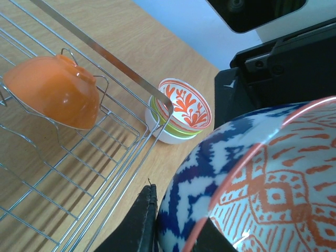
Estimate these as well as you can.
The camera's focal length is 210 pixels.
- sideways alignment to the orange bowl near 53,92: Left 12.7 centimeters
- fingertip plane to the orange bowl near 53,92: 14.3 centimeters
- the orange bowl near 53,92 vertical offset from gripper line, tool frame: Up 0.7 centimeters
